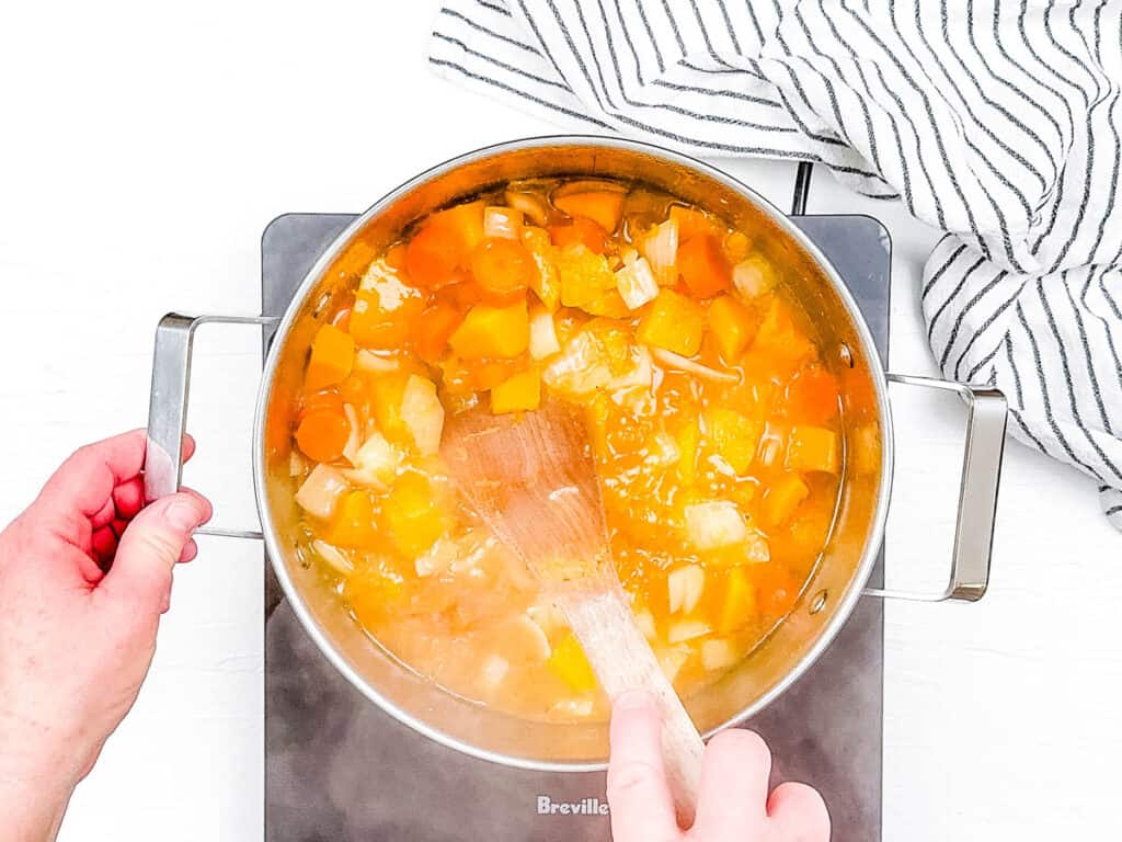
Give me the range from the camera to the diced carrot at <445, 245>. Answer: approx. 0.721 metres
What is the true length of the diced carrot at <445, 245>, not its size in pixels? Answer: approx. 0.044 metres
From this photo, how wide is the diced carrot at <445, 245>? Answer: approx. 0.025 metres
